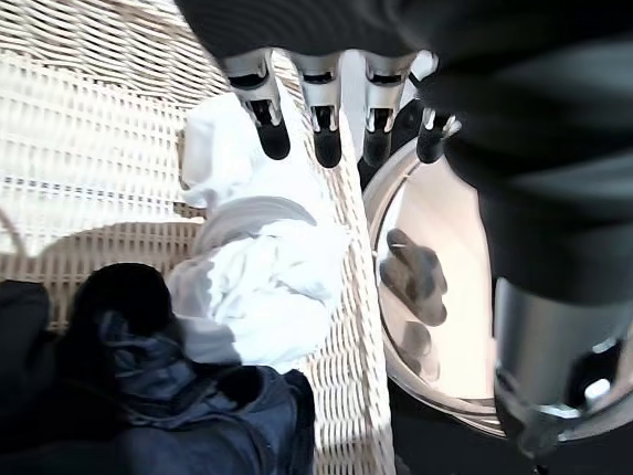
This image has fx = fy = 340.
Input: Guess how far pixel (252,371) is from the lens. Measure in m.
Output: 0.207 m
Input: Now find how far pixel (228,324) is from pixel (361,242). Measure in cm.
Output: 14.9 cm
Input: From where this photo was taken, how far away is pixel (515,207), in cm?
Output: 6.1 cm
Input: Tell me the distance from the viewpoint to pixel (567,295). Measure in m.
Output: 0.066 m
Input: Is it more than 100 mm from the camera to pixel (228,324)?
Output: Yep
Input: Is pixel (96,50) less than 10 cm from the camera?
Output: Nope
